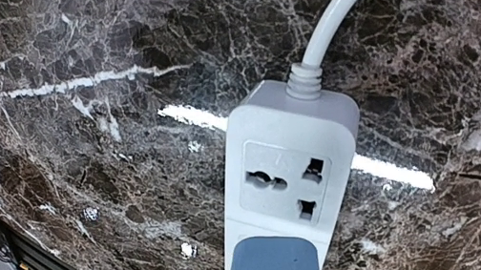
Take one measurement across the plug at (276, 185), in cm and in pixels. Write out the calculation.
Physical size: about 4.8 cm
Endpoints: (226, 179), (343, 194)
Size in the image = sqrt((343 - 226)^2 + (194 - 179)^2) = 118 px
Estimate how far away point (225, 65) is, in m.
0.14
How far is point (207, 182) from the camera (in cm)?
17.9
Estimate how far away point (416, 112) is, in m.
0.13
